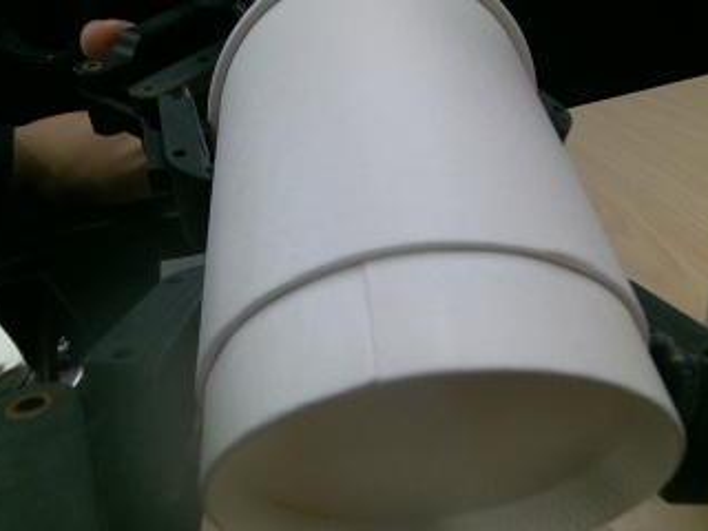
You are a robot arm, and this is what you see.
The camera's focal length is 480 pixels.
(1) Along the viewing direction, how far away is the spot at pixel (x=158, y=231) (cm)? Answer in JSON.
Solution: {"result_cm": 38}
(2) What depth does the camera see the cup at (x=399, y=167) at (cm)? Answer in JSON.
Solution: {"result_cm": 6}
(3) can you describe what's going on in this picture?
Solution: a plain white cup-like cylinder fills most of the view, with dark gripper parts on either side of it. part of someone's hand or arm shows at the upper left, and there's a light wood surface on the right.
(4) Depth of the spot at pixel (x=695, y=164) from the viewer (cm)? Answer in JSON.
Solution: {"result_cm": 35}
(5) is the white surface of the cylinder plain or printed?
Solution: it's plain, with no printing on the side that's visible.
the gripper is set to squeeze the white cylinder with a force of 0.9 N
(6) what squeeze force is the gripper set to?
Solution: 0.9 N
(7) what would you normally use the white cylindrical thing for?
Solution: it looks like a paper cup or tub, which is normally used to hold drinks or food.
